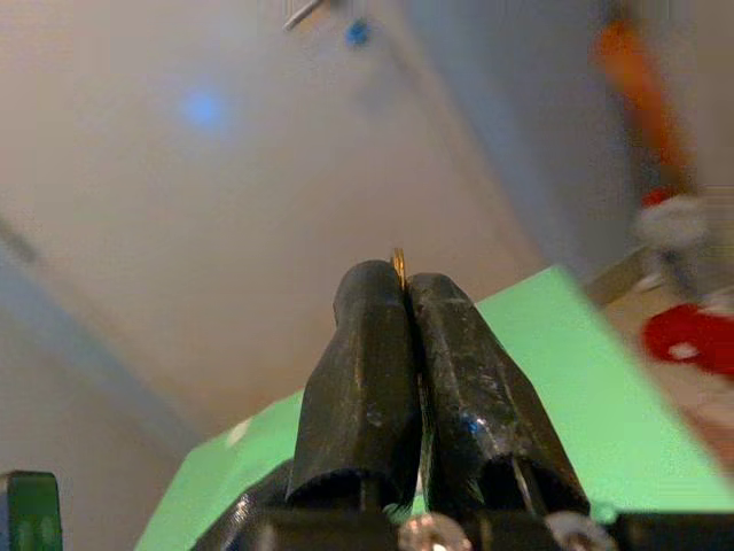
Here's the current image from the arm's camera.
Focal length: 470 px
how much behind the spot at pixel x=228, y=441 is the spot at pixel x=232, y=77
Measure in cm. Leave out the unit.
17
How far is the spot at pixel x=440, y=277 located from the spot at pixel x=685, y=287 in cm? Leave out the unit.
98
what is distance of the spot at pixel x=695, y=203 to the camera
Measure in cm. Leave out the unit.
83
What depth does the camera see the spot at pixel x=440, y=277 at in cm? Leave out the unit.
9
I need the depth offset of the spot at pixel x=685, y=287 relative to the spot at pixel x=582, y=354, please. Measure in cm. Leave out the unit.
47
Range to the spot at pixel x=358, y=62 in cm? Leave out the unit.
84
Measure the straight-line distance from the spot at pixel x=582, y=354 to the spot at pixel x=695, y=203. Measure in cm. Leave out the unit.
62
